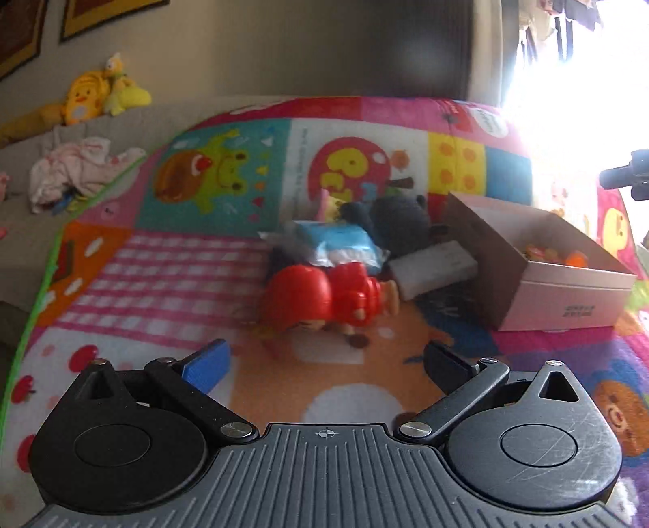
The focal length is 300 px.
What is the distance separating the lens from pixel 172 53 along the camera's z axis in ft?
3.03

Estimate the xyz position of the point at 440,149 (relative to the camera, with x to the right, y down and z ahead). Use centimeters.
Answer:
(16.9, -17.5, 39.9)

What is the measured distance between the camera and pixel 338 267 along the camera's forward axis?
216 mm

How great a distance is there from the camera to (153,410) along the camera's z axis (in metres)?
0.06

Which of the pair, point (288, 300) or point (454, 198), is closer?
point (288, 300)

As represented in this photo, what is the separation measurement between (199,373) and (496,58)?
2.798ft

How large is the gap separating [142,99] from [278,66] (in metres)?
0.56

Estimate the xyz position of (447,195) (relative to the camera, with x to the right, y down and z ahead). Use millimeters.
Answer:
(159, -94, 364)

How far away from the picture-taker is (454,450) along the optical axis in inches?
2.03

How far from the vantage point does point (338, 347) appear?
212 millimetres

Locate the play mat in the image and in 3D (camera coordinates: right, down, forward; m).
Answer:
(162, 275), at (-0.165, 0.008, 0.278)

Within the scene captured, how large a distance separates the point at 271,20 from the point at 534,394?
136.9 cm

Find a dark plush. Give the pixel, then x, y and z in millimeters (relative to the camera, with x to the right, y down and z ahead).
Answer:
[402, 219], at (77, -49, 295)

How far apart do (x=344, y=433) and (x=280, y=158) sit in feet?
1.25

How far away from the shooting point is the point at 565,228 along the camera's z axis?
33.6cm

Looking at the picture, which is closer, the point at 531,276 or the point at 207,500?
the point at 207,500

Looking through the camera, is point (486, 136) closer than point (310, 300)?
No

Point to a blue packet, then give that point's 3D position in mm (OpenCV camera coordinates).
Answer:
(337, 239), at (10, -23, 247)

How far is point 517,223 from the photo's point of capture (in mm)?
373

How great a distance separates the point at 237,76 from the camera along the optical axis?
1.02m

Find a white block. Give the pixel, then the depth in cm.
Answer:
(434,267), 26.7 cm
